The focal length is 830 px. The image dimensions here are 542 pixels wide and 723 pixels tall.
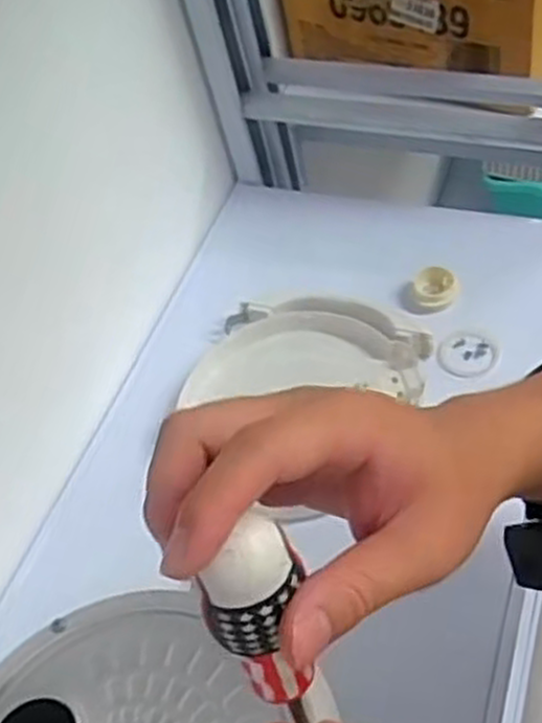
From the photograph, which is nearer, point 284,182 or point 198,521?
point 198,521

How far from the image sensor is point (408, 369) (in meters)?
0.765

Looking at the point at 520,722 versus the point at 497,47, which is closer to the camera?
the point at 497,47

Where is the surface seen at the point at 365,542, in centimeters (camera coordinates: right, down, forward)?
(3.3, 6.1, 28.0)

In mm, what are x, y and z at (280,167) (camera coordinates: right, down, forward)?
(18, -236, 1025)

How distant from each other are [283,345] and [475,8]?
457mm

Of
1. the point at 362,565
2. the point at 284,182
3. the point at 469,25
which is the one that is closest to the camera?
the point at 362,565

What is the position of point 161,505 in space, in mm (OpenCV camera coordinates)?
(-34, 47, 282)

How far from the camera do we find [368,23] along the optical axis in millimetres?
1001

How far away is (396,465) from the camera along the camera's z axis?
279 millimetres

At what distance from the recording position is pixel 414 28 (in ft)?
3.144

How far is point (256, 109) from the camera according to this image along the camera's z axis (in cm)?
94.4

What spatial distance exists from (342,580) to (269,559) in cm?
2.9

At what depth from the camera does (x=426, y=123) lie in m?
0.901

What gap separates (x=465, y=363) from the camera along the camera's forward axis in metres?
0.767

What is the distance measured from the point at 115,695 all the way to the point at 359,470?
23.9 centimetres

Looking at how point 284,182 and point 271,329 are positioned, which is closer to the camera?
point 271,329

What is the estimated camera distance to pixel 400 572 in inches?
10.84

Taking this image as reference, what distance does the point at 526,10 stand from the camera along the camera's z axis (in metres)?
0.911

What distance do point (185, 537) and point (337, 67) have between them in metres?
0.799

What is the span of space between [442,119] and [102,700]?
27.29 inches

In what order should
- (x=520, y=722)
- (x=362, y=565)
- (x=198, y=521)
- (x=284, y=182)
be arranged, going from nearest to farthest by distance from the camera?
(x=198, y=521) < (x=362, y=565) < (x=284, y=182) < (x=520, y=722)

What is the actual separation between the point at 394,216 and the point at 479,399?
63.7 centimetres
